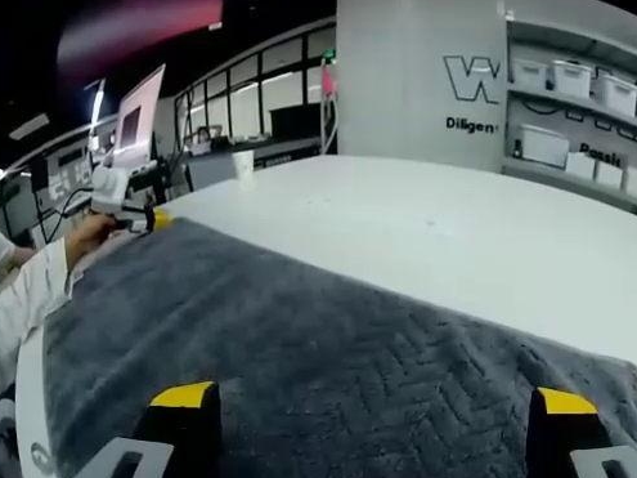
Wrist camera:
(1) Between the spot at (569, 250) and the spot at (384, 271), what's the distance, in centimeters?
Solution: 29.1 cm
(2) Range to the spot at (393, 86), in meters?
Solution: 2.373 m
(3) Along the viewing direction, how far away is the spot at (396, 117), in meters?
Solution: 2.494 m
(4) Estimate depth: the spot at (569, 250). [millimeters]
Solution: 269 mm
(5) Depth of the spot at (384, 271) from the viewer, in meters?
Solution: 0.272 m
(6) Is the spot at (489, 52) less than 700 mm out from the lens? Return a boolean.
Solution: False
